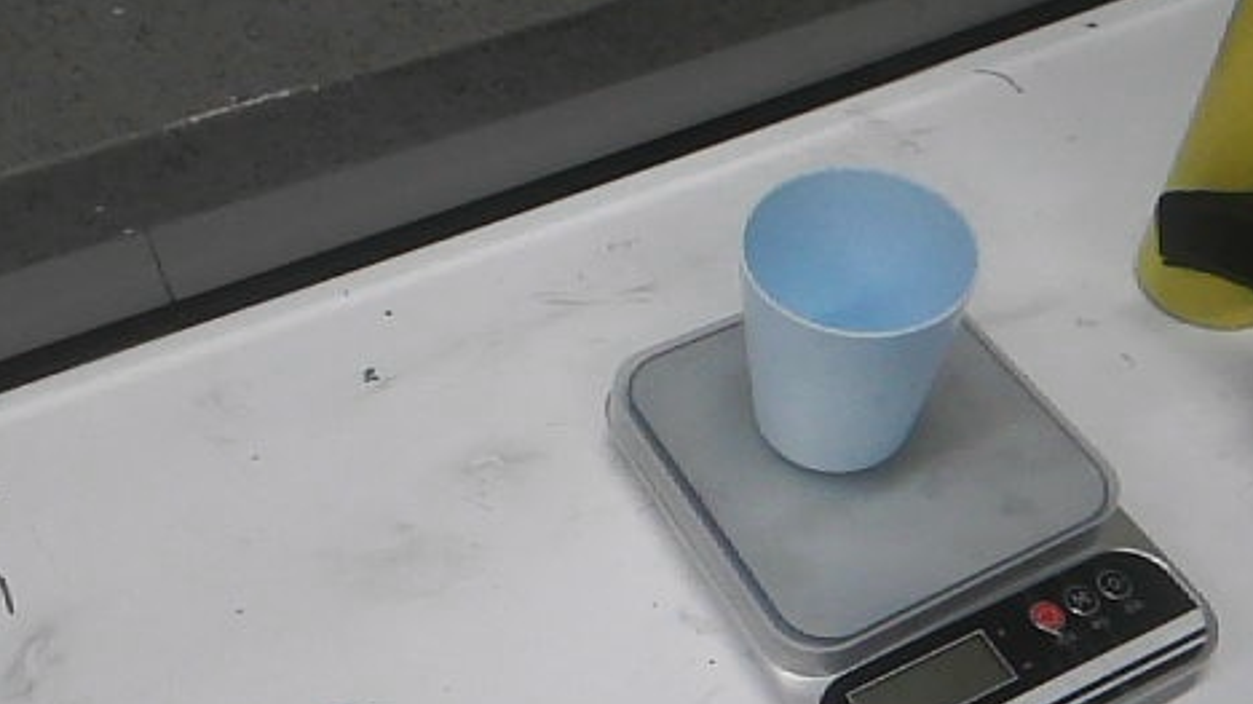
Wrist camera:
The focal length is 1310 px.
### Quick check: width of the cup? Give it in mm.
The cup: about 66 mm.

### what length is the cup
Give it in mm.
That's around 99 mm.

### Next, the distance between the cup located at (860, 258) and the scale located at (925, 595). Give it in mm.
Roughly 114 mm.

